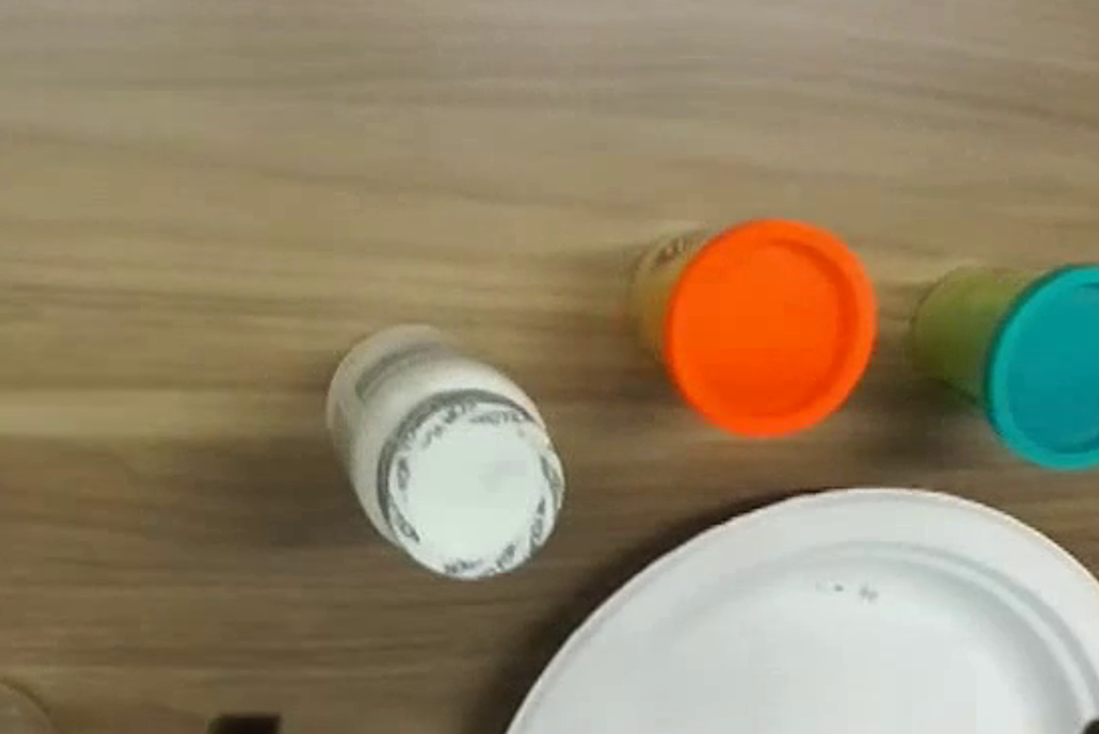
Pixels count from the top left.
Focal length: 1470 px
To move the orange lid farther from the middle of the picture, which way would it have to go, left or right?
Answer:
right
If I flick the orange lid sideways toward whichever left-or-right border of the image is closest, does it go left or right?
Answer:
right
